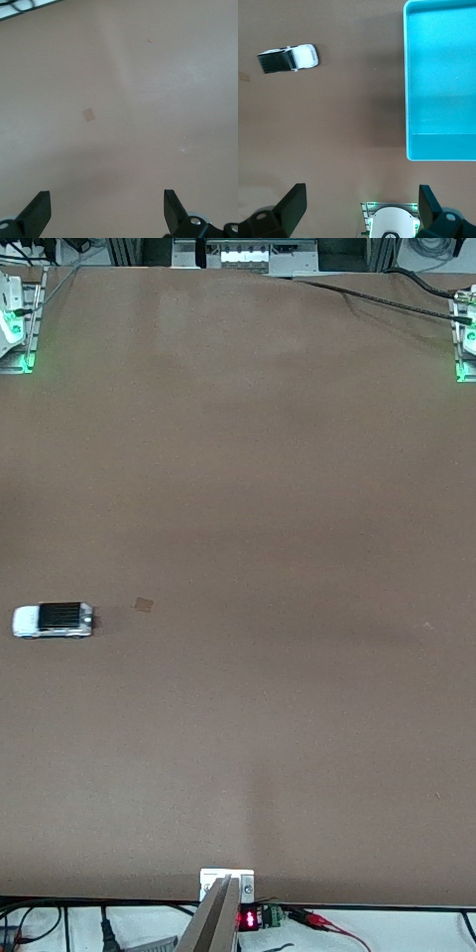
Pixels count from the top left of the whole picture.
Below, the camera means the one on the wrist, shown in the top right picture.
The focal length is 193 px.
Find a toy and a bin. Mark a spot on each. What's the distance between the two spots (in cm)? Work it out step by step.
Toy: at (289, 58), depth ≈ 43.5 cm
Bin: at (455, 149), depth ≈ 45.4 cm
Gap across the image ≈ 44.0 cm
Depth gap = 45.4 - 43.5 = 1.9 cm
Distance = √(gap across the image² + depth gap²) = √(44.0² + 1.9²) = 44.0 cm
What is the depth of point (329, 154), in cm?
59.5
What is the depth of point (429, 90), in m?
0.462
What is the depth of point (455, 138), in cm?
49.1
